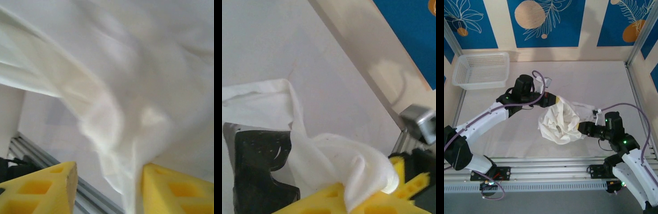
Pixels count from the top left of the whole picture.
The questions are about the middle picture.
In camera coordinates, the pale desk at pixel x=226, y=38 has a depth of 15.4 inches.
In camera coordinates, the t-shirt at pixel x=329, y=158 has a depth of 4.0 inches.
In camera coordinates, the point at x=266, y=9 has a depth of 19.1 inches.
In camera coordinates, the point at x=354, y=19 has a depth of 24.9 inches.
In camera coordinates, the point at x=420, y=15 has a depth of 21.2 inches.
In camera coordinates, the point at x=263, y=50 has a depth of 17.0 inches.
